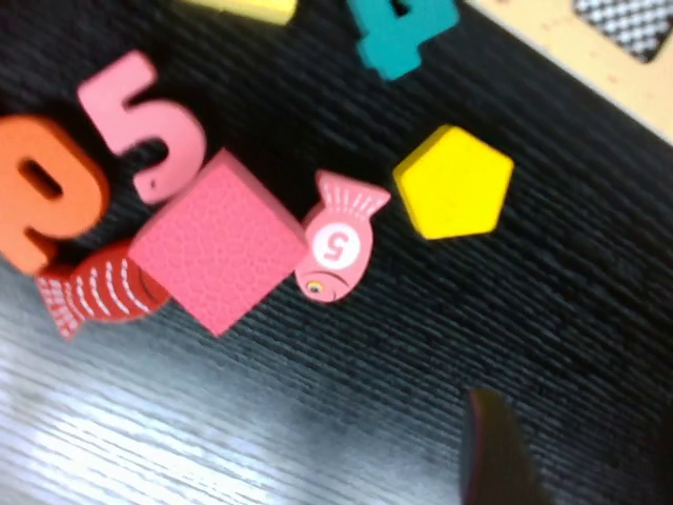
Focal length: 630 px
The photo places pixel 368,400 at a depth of 0.243 m.
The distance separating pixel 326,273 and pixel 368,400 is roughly 0.062 m.
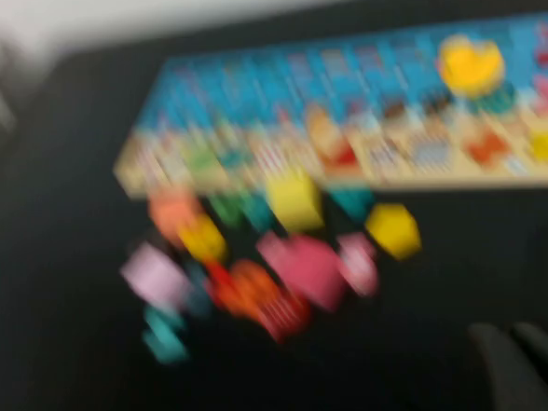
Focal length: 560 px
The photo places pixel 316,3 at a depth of 0.622 m.
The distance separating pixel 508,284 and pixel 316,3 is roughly 0.384 m.
